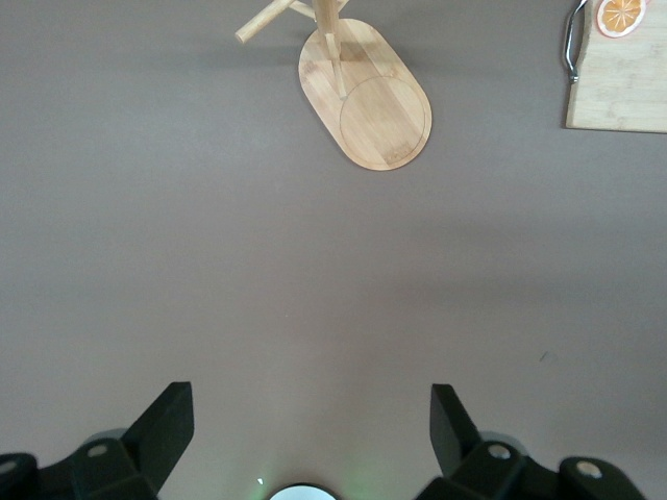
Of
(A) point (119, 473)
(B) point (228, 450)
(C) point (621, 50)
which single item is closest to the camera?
(A) point (119, 473)

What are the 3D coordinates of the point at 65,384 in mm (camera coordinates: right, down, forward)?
(-454, 218, 669)

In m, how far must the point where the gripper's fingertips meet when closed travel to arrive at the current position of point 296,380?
0.52

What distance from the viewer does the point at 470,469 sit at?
3.86 inches

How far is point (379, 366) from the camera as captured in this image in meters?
0.65

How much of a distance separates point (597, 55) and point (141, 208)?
683mm

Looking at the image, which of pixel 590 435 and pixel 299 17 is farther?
pixel 590 435

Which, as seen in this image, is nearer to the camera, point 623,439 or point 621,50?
point 621,50

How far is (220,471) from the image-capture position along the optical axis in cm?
69.8

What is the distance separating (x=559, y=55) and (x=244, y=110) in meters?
0.45

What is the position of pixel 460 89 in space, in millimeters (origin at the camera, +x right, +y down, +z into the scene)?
(174, -234, 568)

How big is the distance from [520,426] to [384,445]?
23.1 centimetres

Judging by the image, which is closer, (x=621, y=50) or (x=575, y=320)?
(x=621, y=50)

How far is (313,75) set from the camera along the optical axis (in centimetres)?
55.8

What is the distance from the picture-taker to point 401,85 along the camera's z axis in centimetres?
55.9

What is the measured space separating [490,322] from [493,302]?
0.108 feet

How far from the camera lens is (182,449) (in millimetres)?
142

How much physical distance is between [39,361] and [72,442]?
154 millimetres

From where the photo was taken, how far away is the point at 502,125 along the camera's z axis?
57.7cm

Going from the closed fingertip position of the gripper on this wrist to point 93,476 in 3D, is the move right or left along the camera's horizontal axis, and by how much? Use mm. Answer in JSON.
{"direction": "left", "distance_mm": 47}

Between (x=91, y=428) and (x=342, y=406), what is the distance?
17.03 inches

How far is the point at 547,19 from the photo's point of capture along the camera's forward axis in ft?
1.80

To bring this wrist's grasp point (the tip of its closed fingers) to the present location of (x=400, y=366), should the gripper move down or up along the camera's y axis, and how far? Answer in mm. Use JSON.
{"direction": "down", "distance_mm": 119}

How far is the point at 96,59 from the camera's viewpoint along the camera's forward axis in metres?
0.57

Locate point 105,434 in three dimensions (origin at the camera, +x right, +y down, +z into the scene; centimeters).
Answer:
(-39.3, 30.7, 68.0)

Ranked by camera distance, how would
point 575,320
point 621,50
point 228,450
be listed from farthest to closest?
1. point 228,450
2. point 575,320
3. point 621,50

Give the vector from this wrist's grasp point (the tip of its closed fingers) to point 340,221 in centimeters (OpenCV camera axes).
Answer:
(1.5, -11.2, 44.4)
